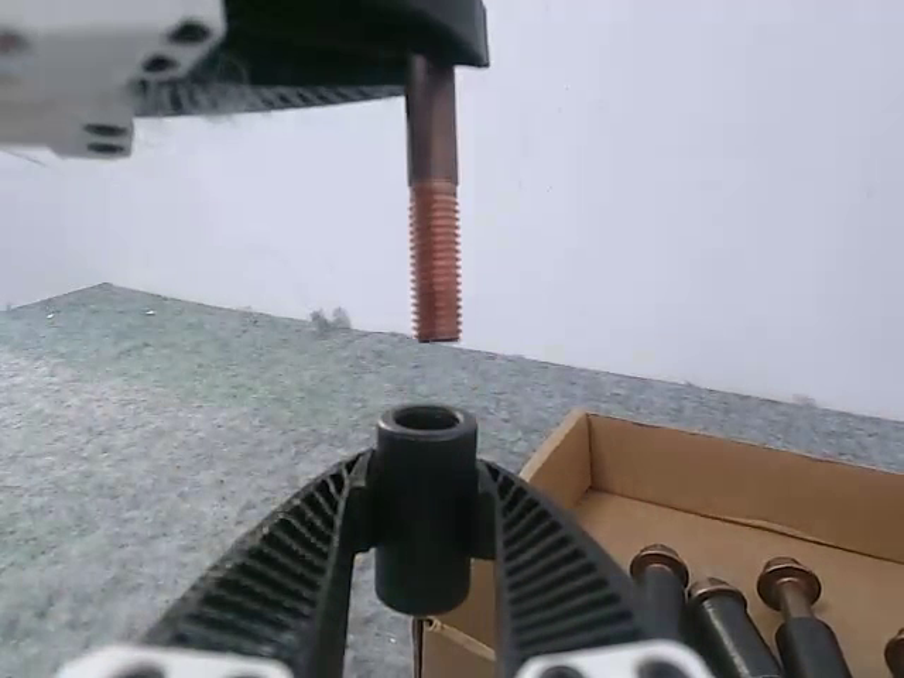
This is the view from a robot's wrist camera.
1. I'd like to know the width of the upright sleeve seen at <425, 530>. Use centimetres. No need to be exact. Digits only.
2
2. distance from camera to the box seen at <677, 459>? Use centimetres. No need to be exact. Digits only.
27
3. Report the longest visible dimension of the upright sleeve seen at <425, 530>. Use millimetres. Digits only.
38
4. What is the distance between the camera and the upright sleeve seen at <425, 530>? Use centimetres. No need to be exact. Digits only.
11
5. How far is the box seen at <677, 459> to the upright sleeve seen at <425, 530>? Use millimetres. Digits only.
190
